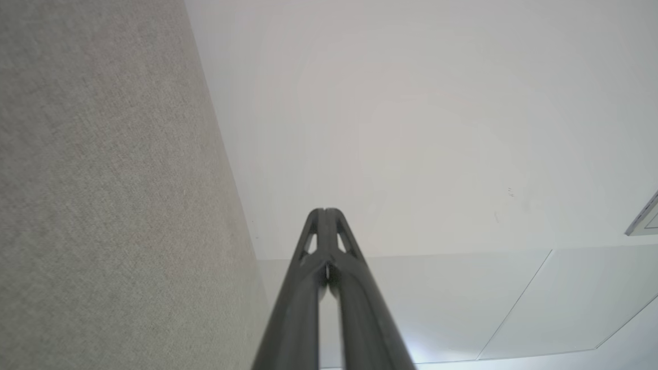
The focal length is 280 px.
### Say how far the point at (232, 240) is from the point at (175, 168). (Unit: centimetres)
about 19.2 centimetres

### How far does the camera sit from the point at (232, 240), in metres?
about 0.423 metres

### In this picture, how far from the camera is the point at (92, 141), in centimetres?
about 16.3 centimetres

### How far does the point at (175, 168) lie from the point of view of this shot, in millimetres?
about 258 millimetres

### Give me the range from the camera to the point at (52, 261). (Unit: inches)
about 5.4 inches

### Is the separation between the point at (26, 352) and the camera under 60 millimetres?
no

